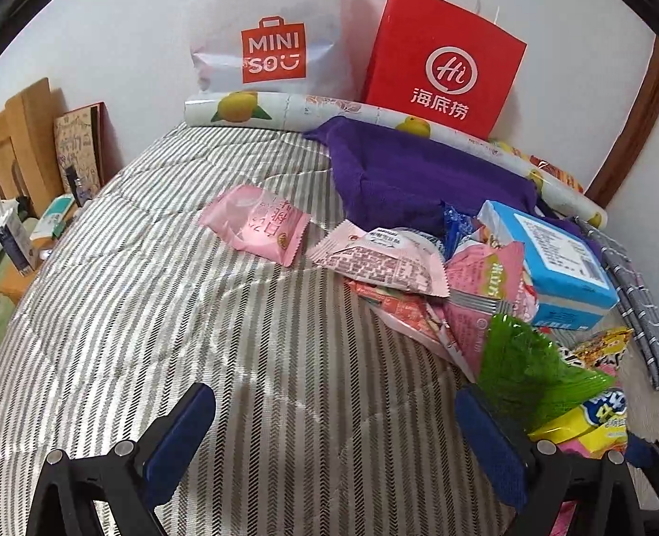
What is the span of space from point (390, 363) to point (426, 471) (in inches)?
2.50

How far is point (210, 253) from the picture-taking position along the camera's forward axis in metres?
0.191

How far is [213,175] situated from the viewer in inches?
10.64

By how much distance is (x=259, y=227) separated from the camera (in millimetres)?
192

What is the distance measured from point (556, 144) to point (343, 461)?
778 mm

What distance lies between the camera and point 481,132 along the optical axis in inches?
16.31

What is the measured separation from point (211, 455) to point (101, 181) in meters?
0.719

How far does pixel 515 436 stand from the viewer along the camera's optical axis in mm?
62

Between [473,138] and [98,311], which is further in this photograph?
[473,138]

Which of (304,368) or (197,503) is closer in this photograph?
(197,503)

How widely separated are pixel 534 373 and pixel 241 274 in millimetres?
175

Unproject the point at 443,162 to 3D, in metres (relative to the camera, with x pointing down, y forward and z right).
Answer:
(-0.159, 0.384, 0.165)

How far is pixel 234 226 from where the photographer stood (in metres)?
0.192

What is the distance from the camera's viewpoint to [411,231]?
20.8 cm

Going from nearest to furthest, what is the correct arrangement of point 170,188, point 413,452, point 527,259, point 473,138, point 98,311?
point 413,452 < point 98,311 < point 527,259 < point 170,188 < point 473,138

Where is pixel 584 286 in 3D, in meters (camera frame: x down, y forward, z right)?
(0.006, 0.166, 0.204)

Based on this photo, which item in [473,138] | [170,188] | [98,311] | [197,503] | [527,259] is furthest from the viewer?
[473,138]

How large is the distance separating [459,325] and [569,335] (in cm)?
16.4

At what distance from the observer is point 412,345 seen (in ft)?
0.536

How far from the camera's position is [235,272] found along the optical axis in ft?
0.599

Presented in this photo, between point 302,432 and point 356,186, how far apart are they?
170 mm

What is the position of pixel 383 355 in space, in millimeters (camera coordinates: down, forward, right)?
(49, 154, 30)

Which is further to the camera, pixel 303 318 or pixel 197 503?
pixel 303 318
